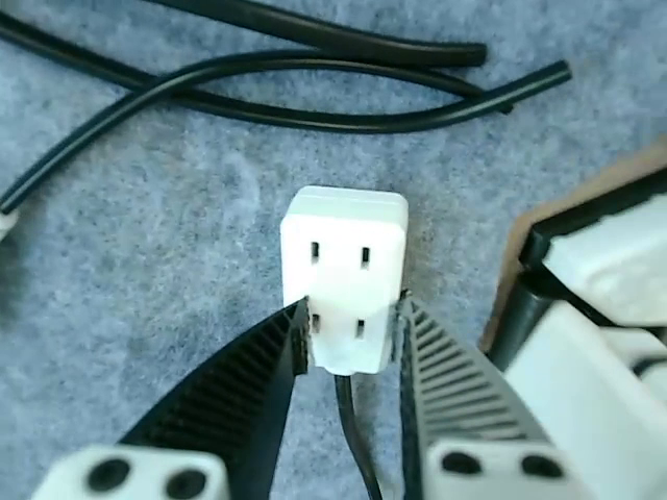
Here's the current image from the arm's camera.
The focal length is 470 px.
(1) Is the white outlet socket small enough across to fit a 7 centimetres opening? Return a boolean.
Solution: True
(2) If I'm looking through this camera, how far away is the white outlet socket?
Solution: Approx. 13.2 centimetres
(3) how long the white outlet socket is?
Solution: Approx. 5.9 centimetres
